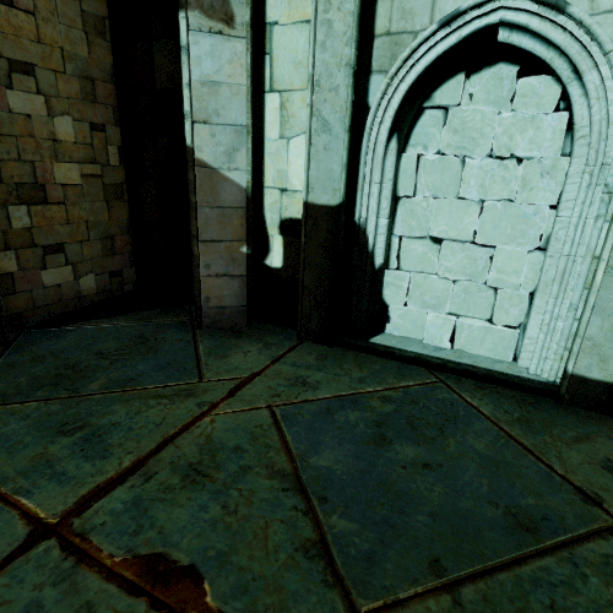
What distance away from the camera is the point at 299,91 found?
5.26 metres

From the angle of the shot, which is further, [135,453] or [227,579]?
[135,453]

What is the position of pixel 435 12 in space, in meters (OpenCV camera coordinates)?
(1.41, -3.20, 4.41)

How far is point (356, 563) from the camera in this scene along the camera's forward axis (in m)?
2.51

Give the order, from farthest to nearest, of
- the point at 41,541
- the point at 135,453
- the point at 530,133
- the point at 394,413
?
the point at 530,133
the point at 394,413
the point at 135,453
the point at 41,541

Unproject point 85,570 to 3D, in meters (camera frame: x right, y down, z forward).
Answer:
(-1.37, 1.64, 2.37)

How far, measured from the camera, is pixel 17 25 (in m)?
5.10

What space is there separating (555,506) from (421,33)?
194 inches

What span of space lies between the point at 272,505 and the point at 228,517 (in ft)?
1.10

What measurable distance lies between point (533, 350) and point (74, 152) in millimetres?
7059

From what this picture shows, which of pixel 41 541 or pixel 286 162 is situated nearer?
pixel 41 541

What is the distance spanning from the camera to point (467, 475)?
132 inches

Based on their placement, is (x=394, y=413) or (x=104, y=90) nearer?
(x=394, y=413)

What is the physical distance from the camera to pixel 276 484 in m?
3.12

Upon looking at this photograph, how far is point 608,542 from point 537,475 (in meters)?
0.68

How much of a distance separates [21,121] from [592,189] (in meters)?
7.03

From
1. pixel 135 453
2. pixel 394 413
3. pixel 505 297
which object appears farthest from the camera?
pixel 505 297

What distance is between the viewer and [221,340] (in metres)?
5.76

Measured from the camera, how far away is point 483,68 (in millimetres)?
4675

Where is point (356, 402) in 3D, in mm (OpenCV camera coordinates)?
(550, 1078, 4339)

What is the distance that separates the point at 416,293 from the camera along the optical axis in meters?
5.70

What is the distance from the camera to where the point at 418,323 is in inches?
228

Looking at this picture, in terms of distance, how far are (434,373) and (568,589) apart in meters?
2.84
